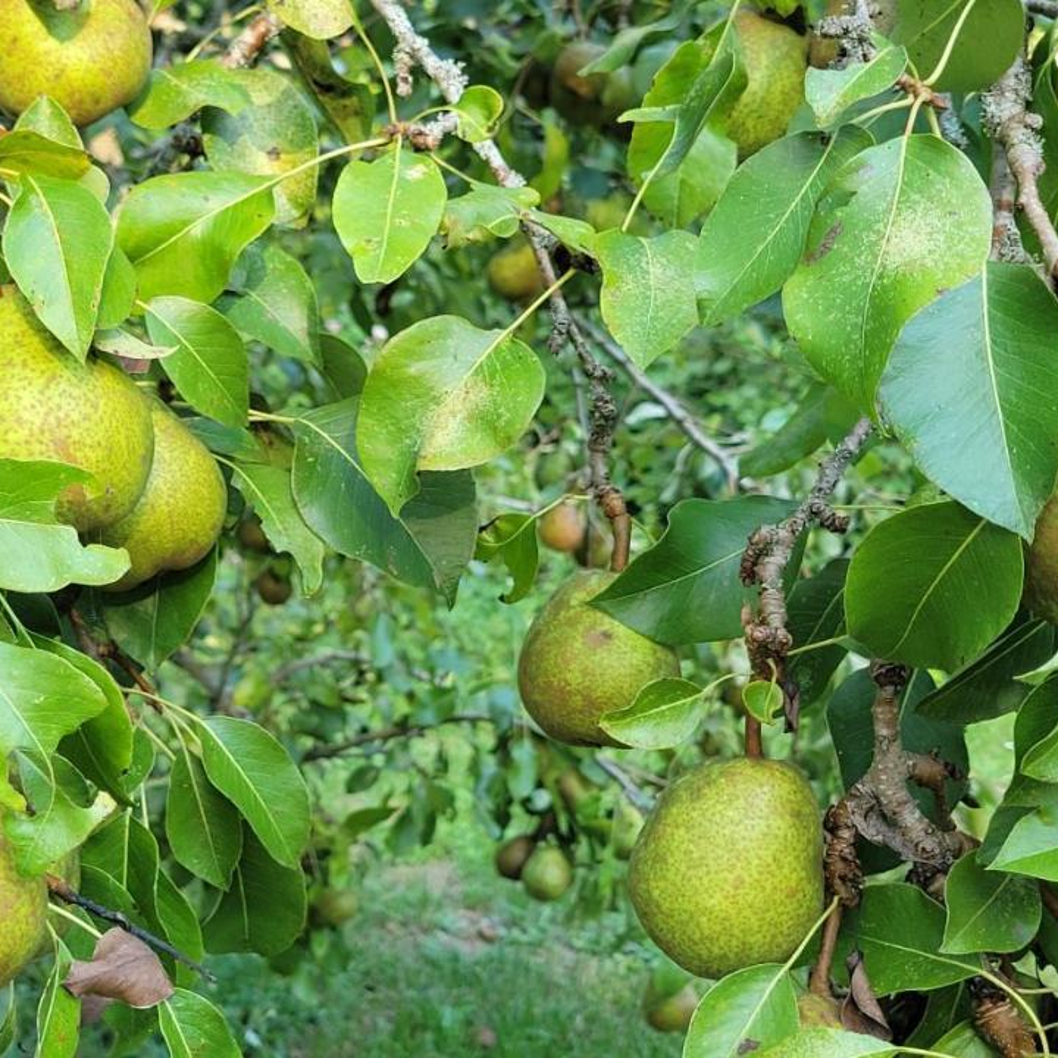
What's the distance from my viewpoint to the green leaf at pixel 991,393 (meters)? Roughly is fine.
Approximately 0.69 meters.
